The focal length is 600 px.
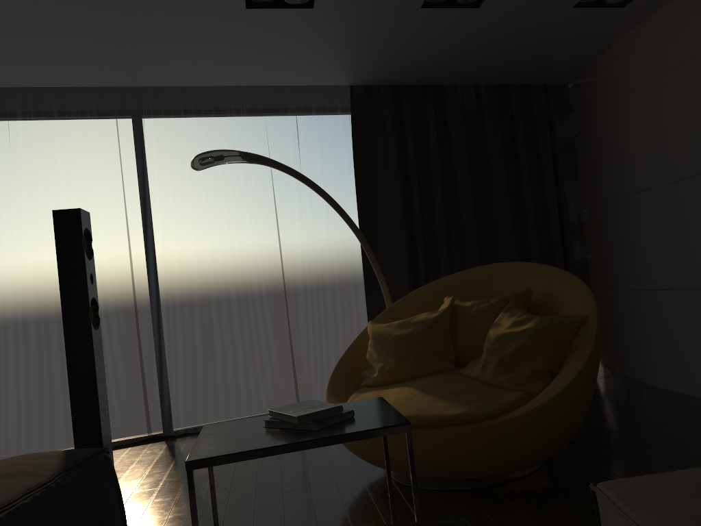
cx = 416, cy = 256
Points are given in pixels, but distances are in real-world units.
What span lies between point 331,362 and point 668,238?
273cm

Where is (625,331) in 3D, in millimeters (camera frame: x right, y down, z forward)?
(1644, 584, 4748)

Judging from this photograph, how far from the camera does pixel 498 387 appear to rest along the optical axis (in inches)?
109

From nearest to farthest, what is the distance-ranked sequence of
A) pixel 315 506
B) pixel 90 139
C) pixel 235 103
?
1. pixel 315 506
2. pixel 90 139
3. pixel 235 103

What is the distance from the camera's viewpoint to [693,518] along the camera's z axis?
1242 millimetres

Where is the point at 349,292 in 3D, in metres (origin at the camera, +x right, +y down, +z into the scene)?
(-0.56, 0.30, 4.99)

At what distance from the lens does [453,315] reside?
10.8 ft

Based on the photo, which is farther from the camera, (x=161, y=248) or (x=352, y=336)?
(x=352, y=336)

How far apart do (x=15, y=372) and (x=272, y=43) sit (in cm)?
291

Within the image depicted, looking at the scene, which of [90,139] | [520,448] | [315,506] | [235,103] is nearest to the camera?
[520,448]

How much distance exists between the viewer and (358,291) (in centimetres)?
506

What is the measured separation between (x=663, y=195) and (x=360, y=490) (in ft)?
8.86

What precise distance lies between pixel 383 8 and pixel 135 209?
2457 millimetres

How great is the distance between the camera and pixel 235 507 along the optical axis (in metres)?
2.81

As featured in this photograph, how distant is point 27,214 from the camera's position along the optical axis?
4.29 meters

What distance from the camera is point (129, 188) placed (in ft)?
14.8

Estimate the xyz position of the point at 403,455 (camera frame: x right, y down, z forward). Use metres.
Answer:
(-0.06, 0.88, 2.66)

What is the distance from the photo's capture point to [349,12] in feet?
11.2

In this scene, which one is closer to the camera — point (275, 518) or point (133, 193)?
point (275, 518)

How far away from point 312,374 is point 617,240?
2642 mm

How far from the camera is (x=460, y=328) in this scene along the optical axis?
3.22 metres

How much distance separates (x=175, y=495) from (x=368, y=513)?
1184 mm

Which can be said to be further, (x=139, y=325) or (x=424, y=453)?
(x=139, y=325)
